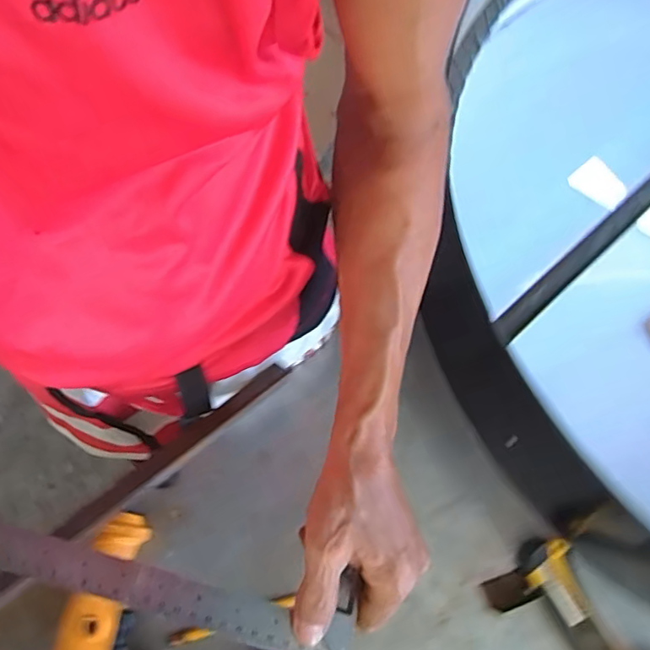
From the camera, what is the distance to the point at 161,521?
483mm

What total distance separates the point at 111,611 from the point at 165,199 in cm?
36.5

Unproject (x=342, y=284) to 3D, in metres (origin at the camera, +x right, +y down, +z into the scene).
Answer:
(0.011, -0.028, 0.378)

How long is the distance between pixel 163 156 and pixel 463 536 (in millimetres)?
432

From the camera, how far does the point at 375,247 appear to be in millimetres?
359

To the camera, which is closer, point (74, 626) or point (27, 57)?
point (27, 57)

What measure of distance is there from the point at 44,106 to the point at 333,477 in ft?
0.785

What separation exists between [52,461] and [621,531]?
119.9 centimetres

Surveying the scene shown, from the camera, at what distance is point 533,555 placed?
0.488m

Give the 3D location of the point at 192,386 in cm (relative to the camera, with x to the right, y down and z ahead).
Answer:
(-10.8, 5.0, 41.5)

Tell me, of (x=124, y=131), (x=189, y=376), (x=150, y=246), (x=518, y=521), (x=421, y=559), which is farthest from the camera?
(x=518, y=521)

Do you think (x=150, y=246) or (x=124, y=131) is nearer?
(x=124, y=131)

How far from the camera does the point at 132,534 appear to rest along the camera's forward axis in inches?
18.20

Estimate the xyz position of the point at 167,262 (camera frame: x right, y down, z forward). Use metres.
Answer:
(-0.092, -0.036, 0.303)

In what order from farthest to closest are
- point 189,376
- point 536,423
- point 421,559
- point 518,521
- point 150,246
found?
1. point 536,423
2. point 518,521
3. point 189,376
4. point 421,559
5. point 150,246

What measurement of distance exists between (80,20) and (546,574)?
1.735 feet

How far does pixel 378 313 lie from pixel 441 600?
303 mm

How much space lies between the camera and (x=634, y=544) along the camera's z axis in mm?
503

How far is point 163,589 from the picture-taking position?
31.3 centimetres

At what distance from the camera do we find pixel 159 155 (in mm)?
239

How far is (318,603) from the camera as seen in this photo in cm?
29.8

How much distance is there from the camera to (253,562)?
485 millimetres
